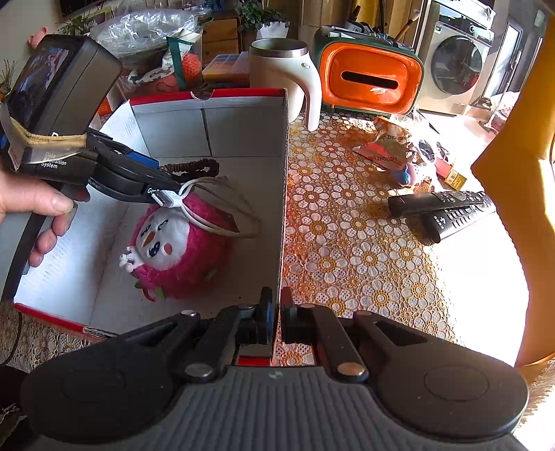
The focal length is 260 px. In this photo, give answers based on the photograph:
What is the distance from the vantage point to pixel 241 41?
1.274 metres

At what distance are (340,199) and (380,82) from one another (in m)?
0.234

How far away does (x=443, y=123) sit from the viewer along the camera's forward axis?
4.765 ft

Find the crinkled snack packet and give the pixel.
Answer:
[389, 147]

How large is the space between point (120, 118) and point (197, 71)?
25.7 cm

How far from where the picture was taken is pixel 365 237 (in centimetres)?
27.9

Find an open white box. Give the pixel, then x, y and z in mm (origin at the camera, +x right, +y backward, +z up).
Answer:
[243,121], at (-39, -297, 135)

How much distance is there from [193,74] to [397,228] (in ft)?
1.504

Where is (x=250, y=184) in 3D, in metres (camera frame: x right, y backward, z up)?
(-0.031, -0.315, 0.058)

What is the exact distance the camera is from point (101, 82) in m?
0.115

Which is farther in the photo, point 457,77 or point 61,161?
point 457,77

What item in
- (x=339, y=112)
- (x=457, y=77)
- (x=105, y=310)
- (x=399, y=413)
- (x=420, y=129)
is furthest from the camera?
(x=457, y=77)

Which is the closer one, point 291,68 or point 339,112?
point 291,68

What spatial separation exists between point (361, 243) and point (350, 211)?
0.044m

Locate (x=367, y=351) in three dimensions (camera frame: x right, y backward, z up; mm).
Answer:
(27, -68, -35)

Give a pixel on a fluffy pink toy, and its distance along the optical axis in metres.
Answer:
(180, 250), 0.183 metres

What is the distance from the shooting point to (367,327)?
73mm

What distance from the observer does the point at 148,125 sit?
30.1 centimetres

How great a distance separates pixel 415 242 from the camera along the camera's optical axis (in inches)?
10.86

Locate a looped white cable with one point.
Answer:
(222, 205)

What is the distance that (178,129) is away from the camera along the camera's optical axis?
0.307 metres
